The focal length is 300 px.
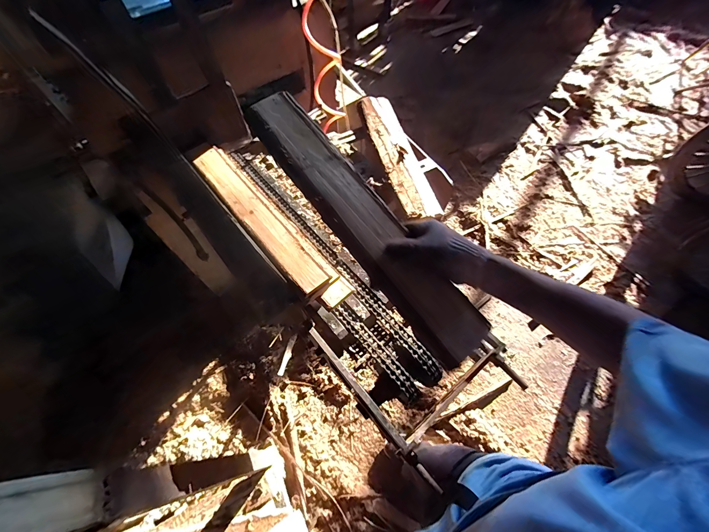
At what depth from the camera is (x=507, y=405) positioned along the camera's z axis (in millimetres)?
1290

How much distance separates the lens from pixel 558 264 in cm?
163.8

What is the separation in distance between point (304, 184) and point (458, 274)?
26.3 cm

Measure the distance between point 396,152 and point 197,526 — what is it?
123.9 centimetres

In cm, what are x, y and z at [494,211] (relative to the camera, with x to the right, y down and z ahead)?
(84.7, -32.6, 182.3)

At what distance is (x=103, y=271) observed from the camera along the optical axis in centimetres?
150.0

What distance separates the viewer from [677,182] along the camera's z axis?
1.842 meters

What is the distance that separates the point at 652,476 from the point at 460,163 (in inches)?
77.47

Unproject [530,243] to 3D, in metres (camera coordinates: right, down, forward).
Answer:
(0.998, -0.126, 1.711)

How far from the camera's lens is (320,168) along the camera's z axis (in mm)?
460

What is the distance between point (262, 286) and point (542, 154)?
217.4 cm

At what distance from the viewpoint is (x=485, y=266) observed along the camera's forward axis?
412 millimetres

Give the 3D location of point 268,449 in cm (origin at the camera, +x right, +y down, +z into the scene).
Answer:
(-30.5, 65.3, 107.6)

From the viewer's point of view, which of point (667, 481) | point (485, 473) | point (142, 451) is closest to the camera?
point (667, 481)

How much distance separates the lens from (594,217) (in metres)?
1.797

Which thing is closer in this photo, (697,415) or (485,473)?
(697,415)

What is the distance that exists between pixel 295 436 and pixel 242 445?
21.4cm

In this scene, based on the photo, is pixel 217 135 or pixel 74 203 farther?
pixel 74 203

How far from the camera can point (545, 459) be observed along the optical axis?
1.167 metres

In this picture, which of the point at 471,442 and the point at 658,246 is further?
the point at 658,246

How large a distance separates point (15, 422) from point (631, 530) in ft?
5.299

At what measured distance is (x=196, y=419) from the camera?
1255mm

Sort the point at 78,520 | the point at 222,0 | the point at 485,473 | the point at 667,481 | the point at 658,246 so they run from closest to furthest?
the point at 667,481 < the point at 78,520 < the point at 485,473 < the point at 222,0 < the point at 658,246
